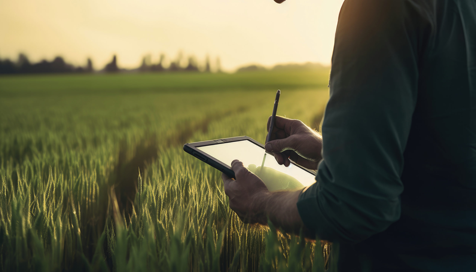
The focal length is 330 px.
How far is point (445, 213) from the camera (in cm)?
38.4
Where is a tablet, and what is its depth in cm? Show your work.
Pixel: (251, 162)
Endpoints: (185, 144), (313, 182)
Size in pixels = √((313 - 185)² + (182 - 144)²) = 134 px
Actual size ≈ 24.2 cm
Depth = focal length × actual size / size in pixels = 330 × 24.2 / 134 = 59.6 cm
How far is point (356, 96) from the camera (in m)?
0.334
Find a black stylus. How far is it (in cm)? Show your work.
Pixel: (272, 123)
Endpoints: (262, 167), (278, 89)
Size in pixels = √((278 - 262)² + (167 - 89)²) = 80 px
Actual size ≈ 14.4 cm
Depth = focal length × actual size / size in pixels = 330 × 14.4 / 80 = 59.4 cm
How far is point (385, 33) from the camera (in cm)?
33.1
